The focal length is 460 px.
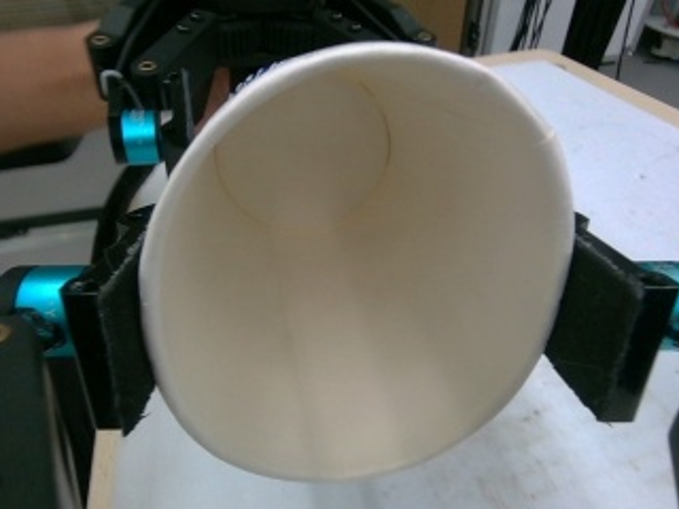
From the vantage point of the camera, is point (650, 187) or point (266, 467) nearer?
point (266, 467)

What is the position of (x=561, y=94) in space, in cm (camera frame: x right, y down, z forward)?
(24.7, -17.9, 53.0)

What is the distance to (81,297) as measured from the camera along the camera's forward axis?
2.88 inches

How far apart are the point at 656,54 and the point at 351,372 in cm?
301.2

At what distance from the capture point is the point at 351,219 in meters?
0.174

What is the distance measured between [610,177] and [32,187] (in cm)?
212.9

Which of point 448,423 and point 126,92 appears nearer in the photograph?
point 448,423

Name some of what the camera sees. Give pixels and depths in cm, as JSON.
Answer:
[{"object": "cup", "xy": [353, 255], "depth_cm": 16.4}]

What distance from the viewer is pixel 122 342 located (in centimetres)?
7.9

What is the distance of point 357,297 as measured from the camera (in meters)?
0.152

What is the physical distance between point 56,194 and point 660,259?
2068mm

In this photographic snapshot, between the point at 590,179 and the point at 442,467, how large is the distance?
0.956 ft

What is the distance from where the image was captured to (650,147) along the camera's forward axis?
43.3 centimetres

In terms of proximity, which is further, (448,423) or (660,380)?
(660,380)

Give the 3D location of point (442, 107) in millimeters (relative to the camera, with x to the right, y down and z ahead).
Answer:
(21, -31, 97)

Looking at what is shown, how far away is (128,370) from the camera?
0.082 meters

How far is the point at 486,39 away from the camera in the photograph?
1.888m

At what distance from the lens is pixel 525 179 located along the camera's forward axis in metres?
0.093
